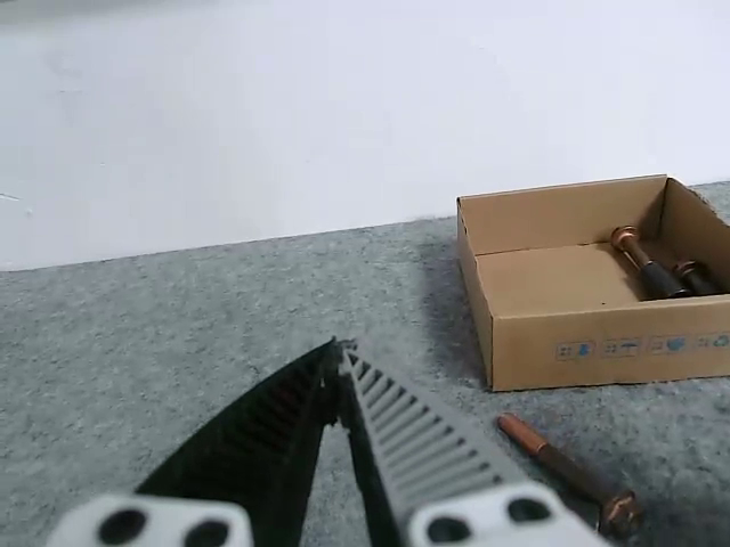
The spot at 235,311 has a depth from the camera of 0.392 metres.
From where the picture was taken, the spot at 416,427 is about 0.097 metres away.
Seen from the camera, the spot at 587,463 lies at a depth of 0.240 metres.
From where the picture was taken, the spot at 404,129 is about 0.438 metres away.
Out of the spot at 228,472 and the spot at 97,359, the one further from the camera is the spot at 97,359.
